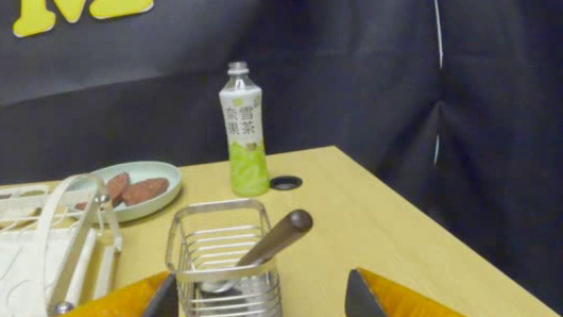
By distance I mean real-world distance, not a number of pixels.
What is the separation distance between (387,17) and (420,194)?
1.902 ft

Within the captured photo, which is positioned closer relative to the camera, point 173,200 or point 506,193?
point 173,200

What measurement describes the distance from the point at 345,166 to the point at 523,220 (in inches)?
19.17

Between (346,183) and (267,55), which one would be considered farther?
(267,55)

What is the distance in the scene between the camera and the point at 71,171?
0.707 meters

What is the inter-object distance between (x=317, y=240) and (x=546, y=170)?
0.573m

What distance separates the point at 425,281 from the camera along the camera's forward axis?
28.5 cm

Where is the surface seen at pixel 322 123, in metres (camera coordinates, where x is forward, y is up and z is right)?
(0.820, 0.095, 0.099)

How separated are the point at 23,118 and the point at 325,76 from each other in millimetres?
741

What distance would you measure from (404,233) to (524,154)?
0.492 metres

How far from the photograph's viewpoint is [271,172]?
596mm

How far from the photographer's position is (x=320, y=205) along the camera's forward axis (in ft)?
1.525

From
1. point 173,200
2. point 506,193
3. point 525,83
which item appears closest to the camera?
point 173,200

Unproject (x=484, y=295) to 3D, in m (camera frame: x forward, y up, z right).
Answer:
(0.245, -0.144, 0.185)

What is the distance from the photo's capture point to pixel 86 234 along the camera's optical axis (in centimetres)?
29.1

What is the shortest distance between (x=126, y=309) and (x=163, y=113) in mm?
674

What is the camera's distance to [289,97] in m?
0.783

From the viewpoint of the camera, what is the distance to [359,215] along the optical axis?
0.428 meters

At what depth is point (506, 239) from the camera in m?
0.701

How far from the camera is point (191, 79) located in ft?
2.356

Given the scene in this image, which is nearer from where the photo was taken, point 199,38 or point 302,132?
point 199,38

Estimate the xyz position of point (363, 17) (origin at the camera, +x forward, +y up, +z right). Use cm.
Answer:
(76.6, 39.7, 20.8)

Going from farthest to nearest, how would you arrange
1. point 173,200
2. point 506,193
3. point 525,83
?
point 506,193 > point 525,83 > point 173,200
